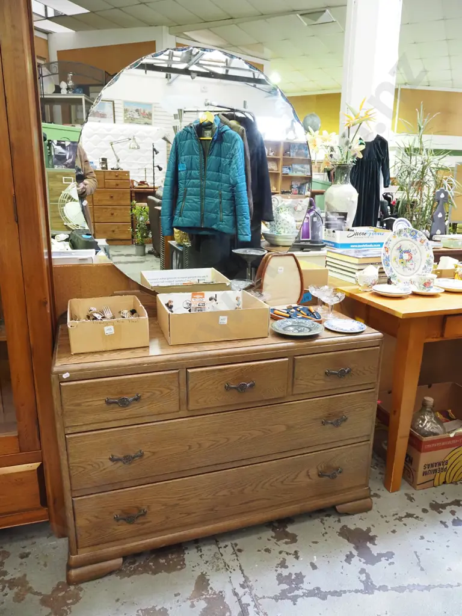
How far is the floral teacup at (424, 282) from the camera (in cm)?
187.1
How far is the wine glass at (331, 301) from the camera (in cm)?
166.1
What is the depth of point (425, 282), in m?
1.838
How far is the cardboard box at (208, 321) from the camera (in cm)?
150.1
